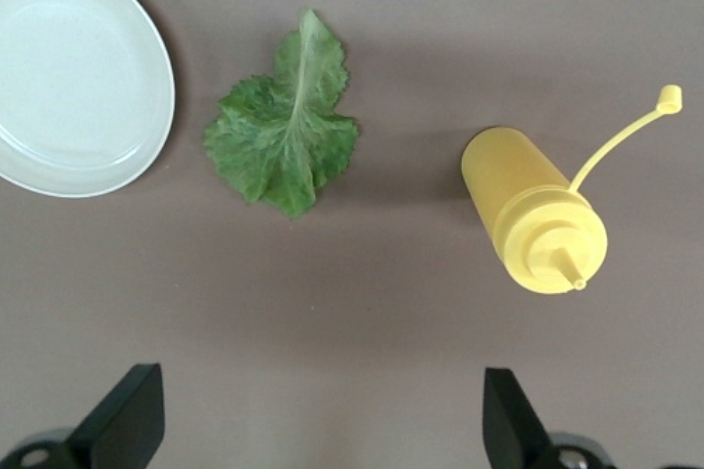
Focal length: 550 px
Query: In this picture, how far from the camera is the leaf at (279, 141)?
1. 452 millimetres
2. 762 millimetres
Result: 1. 452 millimetres
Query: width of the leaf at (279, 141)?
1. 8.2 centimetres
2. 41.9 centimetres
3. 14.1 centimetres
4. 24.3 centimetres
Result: 3. 14.1 centimetres
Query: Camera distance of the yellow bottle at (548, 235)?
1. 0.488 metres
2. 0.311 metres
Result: 2. 0.311 metres
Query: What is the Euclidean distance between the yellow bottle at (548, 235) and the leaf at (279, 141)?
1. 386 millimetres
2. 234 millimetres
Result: 2. 234 millimetres
